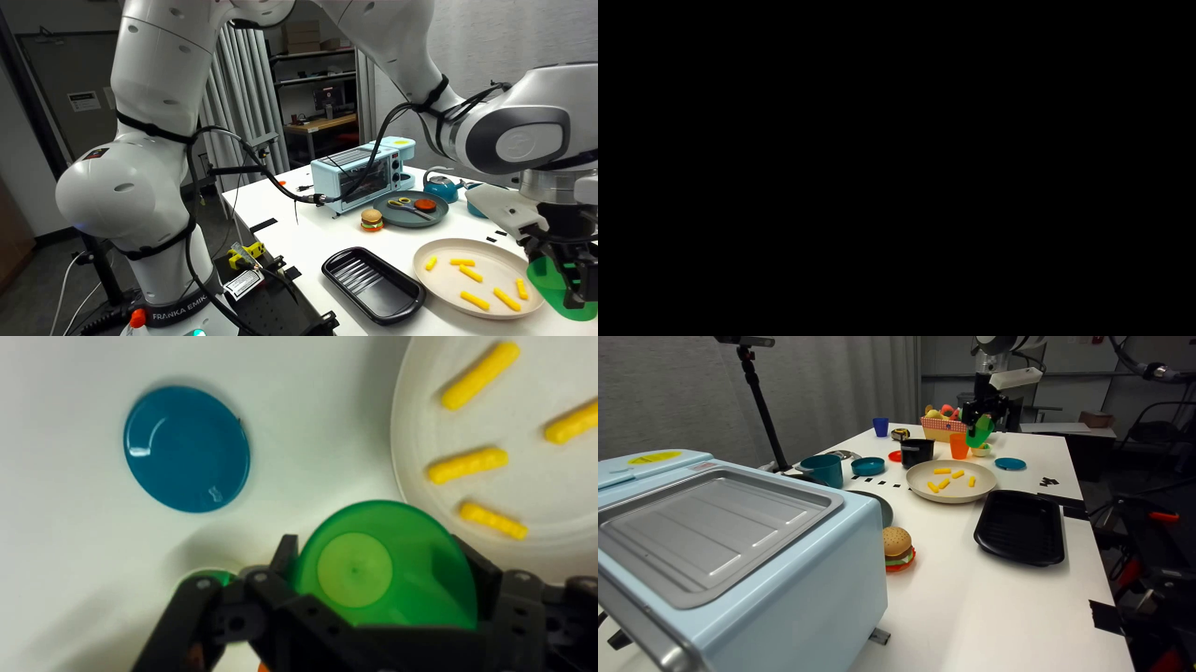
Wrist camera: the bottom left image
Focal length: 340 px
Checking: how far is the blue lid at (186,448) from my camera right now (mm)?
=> 263 mm
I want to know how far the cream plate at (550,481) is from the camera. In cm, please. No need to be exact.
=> 25 cm
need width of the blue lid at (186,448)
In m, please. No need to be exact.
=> 0.10 m
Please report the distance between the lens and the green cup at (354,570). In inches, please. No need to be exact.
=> 6 in
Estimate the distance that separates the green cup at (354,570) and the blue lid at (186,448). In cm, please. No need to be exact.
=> 17 cm
